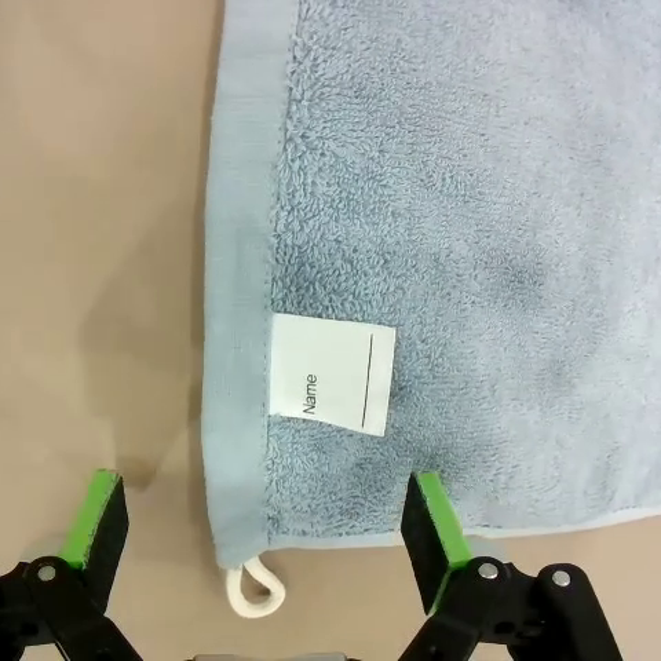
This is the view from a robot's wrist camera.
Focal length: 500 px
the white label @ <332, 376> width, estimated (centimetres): 3
